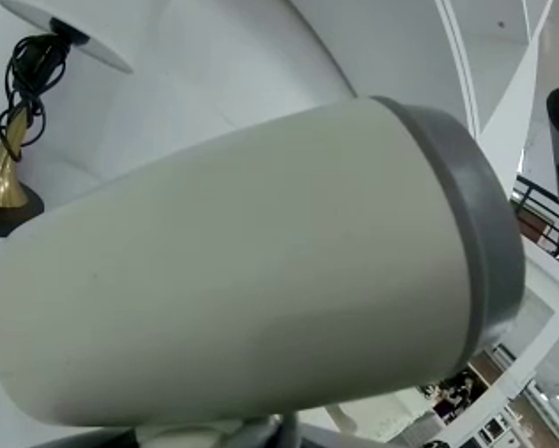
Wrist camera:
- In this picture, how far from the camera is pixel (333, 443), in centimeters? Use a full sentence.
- The distance between the lens and pixel (333, 443) is 5.9 centimeters.
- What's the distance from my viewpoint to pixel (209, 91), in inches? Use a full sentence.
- The z-distance from the camera to pixel (209, 91) is 16.5 inches.
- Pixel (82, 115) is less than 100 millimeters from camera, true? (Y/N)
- N
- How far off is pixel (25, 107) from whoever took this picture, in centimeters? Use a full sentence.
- Pixel (25, 107) has a depth from the camera of 18.9 centimeters.
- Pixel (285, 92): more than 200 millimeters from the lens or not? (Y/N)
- Y
